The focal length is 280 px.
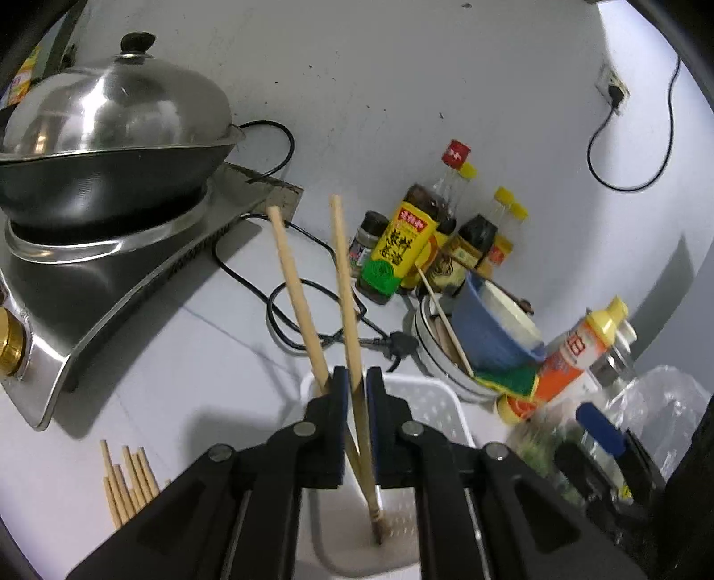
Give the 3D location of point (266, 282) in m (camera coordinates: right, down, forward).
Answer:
(-0.114, -0.028, 0.346)

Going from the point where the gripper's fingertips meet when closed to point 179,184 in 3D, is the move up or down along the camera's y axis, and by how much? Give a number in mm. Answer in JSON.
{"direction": "up", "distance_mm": 137}

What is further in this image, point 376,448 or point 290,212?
point 290,212

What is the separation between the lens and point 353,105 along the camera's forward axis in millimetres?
358

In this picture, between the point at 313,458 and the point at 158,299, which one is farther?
the point at 158,299

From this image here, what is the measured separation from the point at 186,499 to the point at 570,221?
64.8 cm

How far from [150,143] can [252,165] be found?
32.1 cm

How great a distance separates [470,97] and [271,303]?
1.463ft

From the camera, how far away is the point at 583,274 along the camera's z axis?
47.1cm

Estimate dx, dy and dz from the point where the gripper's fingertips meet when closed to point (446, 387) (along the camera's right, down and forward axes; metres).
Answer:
(0.059, 0.018, 0.030)

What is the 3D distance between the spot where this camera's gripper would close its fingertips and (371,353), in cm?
20.6

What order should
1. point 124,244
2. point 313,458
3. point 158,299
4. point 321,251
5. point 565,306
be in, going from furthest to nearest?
point 565,306 → point 321,251 → point 158,299 → point 124,244 → point 313,458

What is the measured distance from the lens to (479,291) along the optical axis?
0.347 metres

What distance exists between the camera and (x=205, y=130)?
17.8 centimetres

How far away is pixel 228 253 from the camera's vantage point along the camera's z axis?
352 millimetres

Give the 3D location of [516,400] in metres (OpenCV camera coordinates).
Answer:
(0.230, 0.136, 0.321)

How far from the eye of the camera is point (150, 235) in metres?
0.180

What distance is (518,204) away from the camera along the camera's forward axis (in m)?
0.396

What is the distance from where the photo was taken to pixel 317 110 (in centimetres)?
36.6

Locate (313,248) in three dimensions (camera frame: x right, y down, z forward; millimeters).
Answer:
(-70, -96, 464)

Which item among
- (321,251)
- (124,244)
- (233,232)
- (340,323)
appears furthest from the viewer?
(321,251)

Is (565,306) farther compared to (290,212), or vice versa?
(565,306)

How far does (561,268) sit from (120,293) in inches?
27.93

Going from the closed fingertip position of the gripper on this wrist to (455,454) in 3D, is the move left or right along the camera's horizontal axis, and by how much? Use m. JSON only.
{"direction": "right", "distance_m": 0.031}

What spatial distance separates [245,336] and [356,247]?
8.89 inches

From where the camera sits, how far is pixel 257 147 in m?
0.404

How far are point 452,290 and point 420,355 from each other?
15.5 centimetres
